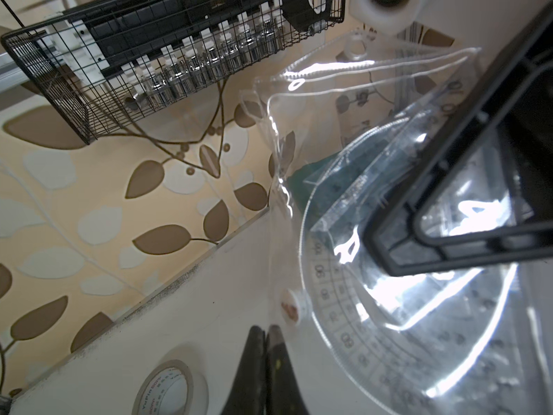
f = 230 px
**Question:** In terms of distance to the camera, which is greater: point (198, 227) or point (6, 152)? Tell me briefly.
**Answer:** When point (198, 227) and point (6, 152) are compared by camera distance, the farther is point (198, 227).

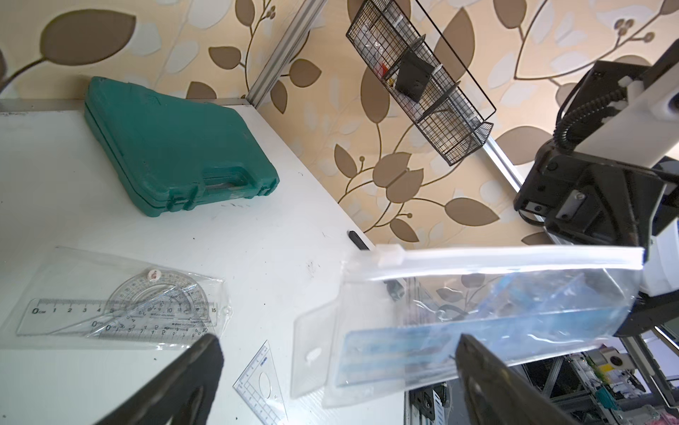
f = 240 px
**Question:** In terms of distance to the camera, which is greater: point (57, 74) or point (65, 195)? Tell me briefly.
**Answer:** When point (57, 74) and point (65, 195) are compared by camera distance, the farther is point (57, 74).

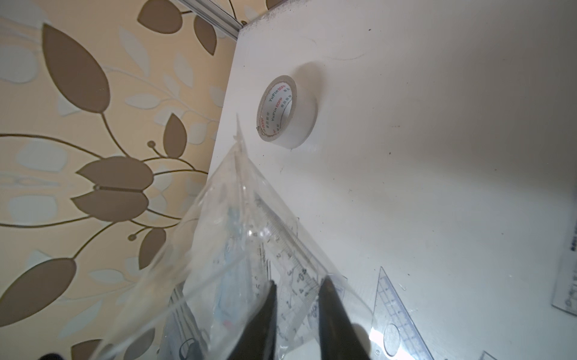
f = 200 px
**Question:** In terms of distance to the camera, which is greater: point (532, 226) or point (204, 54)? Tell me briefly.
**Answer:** When point (532, 226) and point (204, 54) are compared by camera distance, the farther is point (204, 54).

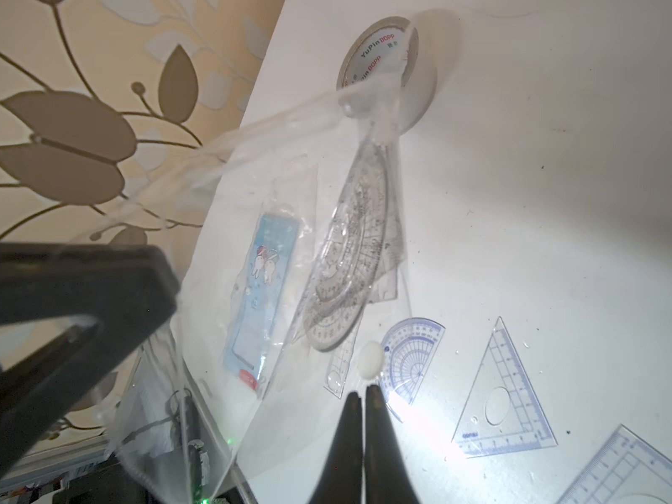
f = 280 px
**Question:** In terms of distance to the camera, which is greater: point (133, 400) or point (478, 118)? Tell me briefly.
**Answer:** When point (133, 400) and point (478, 118) are compared by camera distance, the farther is point (133, 400).

